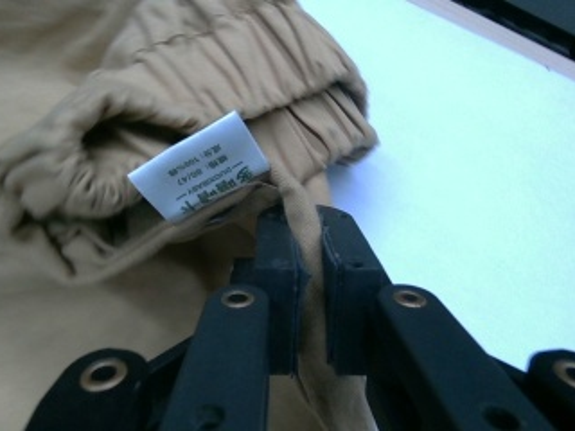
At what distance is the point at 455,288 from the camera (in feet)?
0.596

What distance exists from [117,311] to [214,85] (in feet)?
0.262

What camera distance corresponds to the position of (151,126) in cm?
11.9

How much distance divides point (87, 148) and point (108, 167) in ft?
0.035

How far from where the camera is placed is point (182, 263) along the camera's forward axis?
143mm

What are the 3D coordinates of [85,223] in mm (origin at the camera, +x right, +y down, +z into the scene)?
(-60, 2, 112)

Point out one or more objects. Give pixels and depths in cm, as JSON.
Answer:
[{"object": "white care label", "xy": [198, 176], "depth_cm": 9.7}, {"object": "gathered waistband", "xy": [248, 54], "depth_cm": 13.5}]

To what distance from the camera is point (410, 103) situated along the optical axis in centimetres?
25.0

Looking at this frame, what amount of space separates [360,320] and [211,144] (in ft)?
0.171

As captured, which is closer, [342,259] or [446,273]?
[342,259]

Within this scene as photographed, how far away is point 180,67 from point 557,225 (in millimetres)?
212

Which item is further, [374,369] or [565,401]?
[374,369]

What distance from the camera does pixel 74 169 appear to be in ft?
0.326

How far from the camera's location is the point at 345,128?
0.154 metres

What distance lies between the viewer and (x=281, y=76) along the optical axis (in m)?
0.133

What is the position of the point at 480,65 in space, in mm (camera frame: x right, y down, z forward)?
(142, -111, 294)

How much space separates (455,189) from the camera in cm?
21.7
